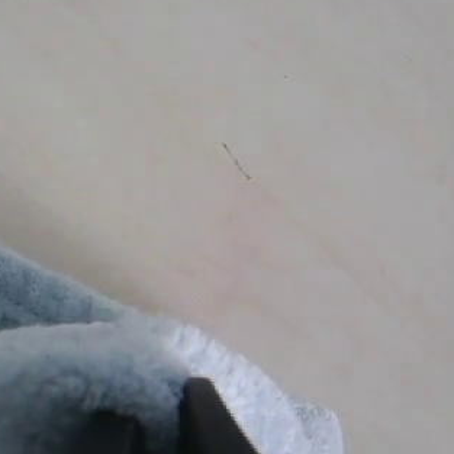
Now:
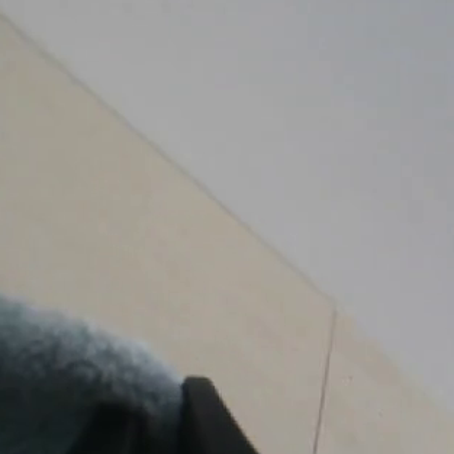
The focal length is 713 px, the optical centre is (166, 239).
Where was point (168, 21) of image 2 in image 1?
out of view
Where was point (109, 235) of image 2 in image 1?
out of view
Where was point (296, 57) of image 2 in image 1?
out of view
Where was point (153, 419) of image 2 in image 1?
on the gripper
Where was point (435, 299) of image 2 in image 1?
out of view
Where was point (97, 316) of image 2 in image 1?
out of view
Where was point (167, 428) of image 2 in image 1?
on the gripper
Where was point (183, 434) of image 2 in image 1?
on the gripper
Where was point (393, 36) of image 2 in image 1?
out of view
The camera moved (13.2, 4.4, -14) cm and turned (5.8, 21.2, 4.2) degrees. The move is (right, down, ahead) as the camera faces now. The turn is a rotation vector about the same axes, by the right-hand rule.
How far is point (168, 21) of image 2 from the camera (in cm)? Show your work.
In image 1: out of view, so can't triangulate
Estimated depth ≈ 59.2 cm
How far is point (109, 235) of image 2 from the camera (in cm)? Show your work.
In image 1: out of view, so can't triangulate
Estimated depth ≈ 61.8 cm
